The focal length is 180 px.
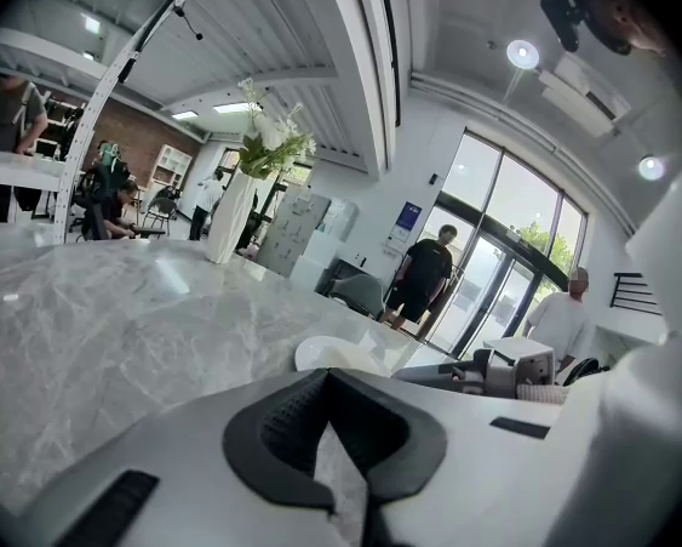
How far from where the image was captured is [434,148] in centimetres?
295.8

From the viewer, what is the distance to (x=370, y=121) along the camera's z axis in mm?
1779

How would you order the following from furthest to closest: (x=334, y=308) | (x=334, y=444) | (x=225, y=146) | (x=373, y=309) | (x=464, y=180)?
(x=225, y=146)
(x=464, y=180)
(x=373, y=309)
(x=334, y=308)
(x=334, y=444)

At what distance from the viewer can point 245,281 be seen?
1.215ft

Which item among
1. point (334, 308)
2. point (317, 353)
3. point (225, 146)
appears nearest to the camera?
point (317, 353)

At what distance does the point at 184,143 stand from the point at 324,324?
6.879 m

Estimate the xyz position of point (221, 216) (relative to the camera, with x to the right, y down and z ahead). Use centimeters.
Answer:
(-25.4, -12.5, 33.7)

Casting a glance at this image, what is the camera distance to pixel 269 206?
13.254 ft

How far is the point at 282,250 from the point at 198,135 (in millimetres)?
4974

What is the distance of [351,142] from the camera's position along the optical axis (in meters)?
2.814

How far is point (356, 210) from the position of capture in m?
3.149

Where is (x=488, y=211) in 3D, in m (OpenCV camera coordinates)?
(2.822, -1.185, 2.945)

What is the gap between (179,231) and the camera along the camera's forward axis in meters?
3.431

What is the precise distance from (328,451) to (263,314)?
0.226 metres

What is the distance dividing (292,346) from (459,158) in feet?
14.457

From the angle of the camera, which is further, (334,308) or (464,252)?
(464,252)

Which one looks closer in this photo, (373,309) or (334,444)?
(334,444)

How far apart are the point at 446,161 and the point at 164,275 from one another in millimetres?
4089

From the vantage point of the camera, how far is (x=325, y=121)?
246.5 cm

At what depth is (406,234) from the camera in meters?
3.110

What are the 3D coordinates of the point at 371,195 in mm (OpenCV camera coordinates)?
(569, -1428, 3247)

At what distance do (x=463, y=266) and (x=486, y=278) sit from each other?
549mm

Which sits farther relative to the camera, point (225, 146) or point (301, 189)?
point (225, 146)
